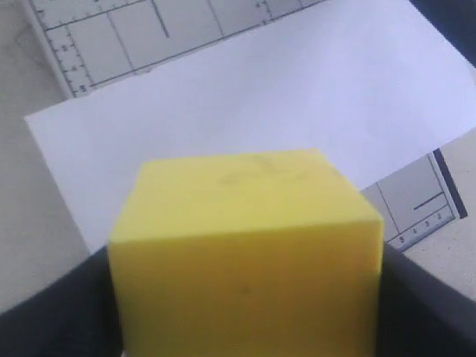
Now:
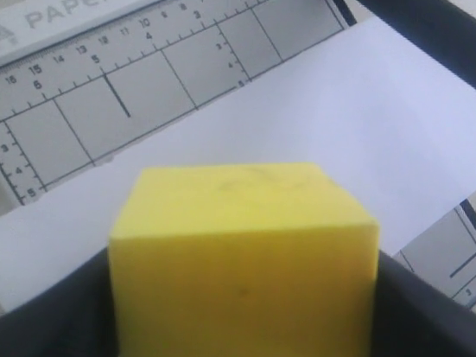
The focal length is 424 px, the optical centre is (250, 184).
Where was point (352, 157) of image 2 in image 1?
[349, 100]
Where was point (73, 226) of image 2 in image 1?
[115, 122]
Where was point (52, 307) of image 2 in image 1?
on the gripper
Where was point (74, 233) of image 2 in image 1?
[116, 127]
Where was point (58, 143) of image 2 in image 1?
[108, 50]
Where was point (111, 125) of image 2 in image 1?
[152, 42]
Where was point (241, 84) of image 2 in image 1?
[264, 23]
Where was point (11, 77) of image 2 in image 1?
out of view
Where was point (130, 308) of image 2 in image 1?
moved
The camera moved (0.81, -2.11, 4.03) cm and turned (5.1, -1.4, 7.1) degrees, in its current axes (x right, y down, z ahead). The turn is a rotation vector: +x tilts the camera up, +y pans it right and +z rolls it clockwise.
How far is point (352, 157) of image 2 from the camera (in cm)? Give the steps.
In image 1: (349, 100)
Lens distortion: small
Without the rotation = (349, 100) rotated by (-5.1, 1.4, -7.1) degrees = (350, 126)
Shift in y = 126 - 157 = -31 px
Pixels from centre = 126 - 184 = -58 px
Depth = (focal length × move down - pixels from centre × move ahead) / shift = (424 × (-2.11) - (-58) × 4.03) / (-31) = (-894.64 - (-233.74)) / (-31) = -660.9 / (-31) = 21.3 cm
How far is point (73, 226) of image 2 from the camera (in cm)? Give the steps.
In image 1: (115, 122)
Lens distortion: small
Without the rotation = (115, 122) rotated by (-5.1, 1.4, -7.1) degrees = (123, 177)
Shift in x = 123 - 73 = 50 px
Pixels from centre = 123 - 250 = -127 px
Depth = (focal length × move right - pixels from centre × move ahead) / shift = (424 × 0.81 - (-127) × 4.03) / 50 = (343.44 - (-511.81)) / 50 = 855.25 / 50 = 17.1 cm
